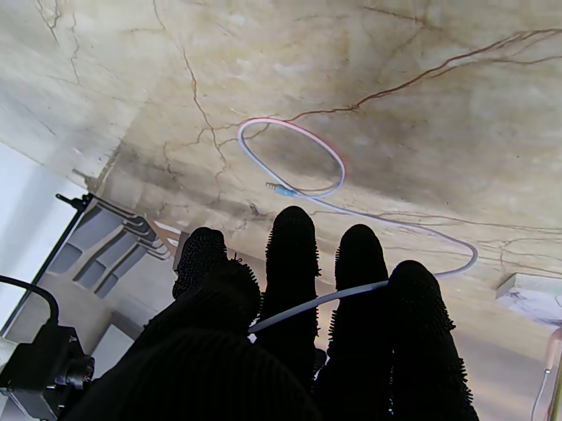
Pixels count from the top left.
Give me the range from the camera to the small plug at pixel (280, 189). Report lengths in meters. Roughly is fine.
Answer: 0.27 m
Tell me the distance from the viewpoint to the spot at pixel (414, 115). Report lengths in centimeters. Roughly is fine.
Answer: 14 cm
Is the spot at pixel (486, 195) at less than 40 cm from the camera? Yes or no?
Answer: Yes
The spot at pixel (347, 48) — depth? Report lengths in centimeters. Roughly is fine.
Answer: 12 cm
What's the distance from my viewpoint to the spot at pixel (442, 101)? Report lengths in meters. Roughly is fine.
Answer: 0.12 m
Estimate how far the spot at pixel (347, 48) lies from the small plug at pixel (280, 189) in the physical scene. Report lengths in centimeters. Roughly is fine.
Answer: 15 cm
